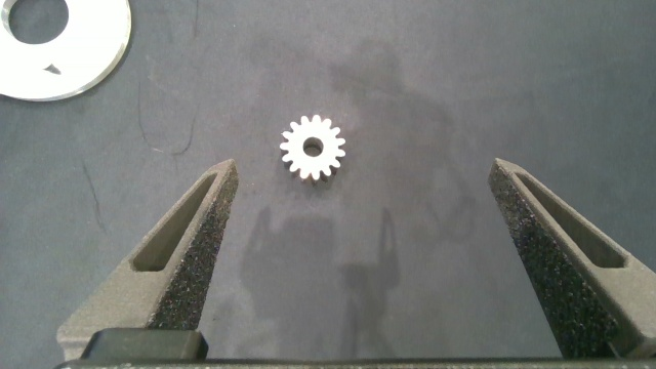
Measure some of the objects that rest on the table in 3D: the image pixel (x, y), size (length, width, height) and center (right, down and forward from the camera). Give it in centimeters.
small white gear: [313, 147], [4.7, 4.6, 3.1], [-1.2, -2.7, 26.9] cm

